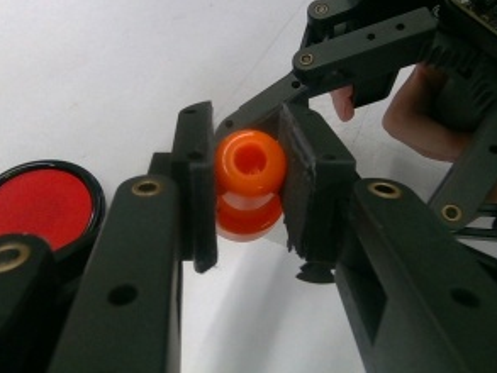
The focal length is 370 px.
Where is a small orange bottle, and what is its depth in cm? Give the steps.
Pixel: (248, 153)
Endpoints: (251, 131), (251, 239)
Size in the image = 239 - 131 = 108 px
Real size: about 3.3 cm
Depth = focal length * real size / size in the image = 370 * 3.3 / 108 = 11.3 cm
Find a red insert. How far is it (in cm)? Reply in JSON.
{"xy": [39, 205], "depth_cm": 19.1}
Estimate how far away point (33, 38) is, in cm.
28.8
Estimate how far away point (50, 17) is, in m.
0.305
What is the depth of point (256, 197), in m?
0.105
